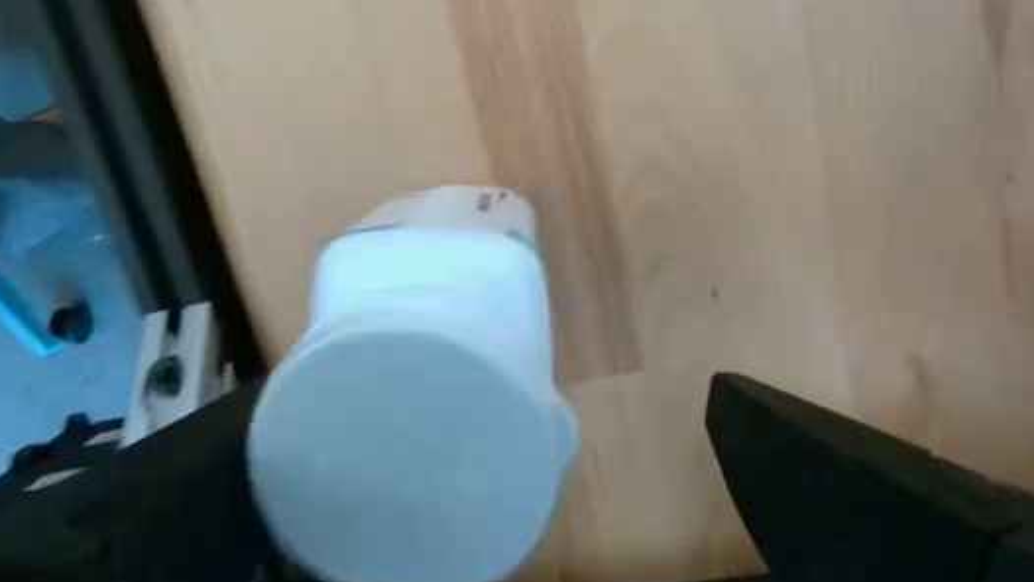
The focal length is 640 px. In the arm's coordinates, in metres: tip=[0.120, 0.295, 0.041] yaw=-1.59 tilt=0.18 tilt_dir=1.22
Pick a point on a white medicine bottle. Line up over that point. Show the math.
White medicine bottle: at (415, 407)
Going straight down, the gripper lands at: (518, 397)
Gap right in the picture ≈ -0.009 m
Gap up in the picture ≈ 0.016 m
Picture right, in the arm's axes = (cos(yaw), sin(yaw)) = (cos(-1.59), sin(-1.59)) = (-0.019, -1.000)
Picture up, in the arm's axes = (-sin(yaw), cos(yaw)) = (1.000, -0.019)
Move = gap right * picture right + gap up * picture up = -0.009 * (-0.019, -1.000) + 0.016 * (1.000, -0.019) = (0.016, 0.009) m
Target = tip + move = (0.120, 0.295) + (0.016, 0.009) = (0.136, 0.304) m
Distance to move = sqrt(0.016^2 + 0.009^2) = 0.018 m
Lined up already (within 0.02 m)? 0.018 < 0.02, so yes
